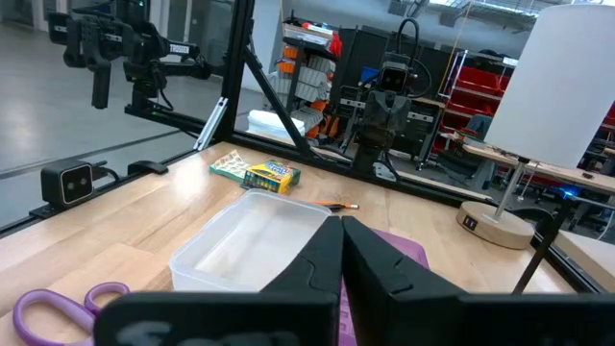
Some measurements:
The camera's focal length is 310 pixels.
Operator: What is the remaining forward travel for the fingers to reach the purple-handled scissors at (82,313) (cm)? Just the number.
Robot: 10.0
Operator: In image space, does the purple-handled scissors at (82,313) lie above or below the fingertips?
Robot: below
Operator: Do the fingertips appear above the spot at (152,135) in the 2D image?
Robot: no
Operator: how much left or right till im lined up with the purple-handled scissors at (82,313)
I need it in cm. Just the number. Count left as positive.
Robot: 19.6
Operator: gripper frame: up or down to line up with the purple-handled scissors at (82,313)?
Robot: down
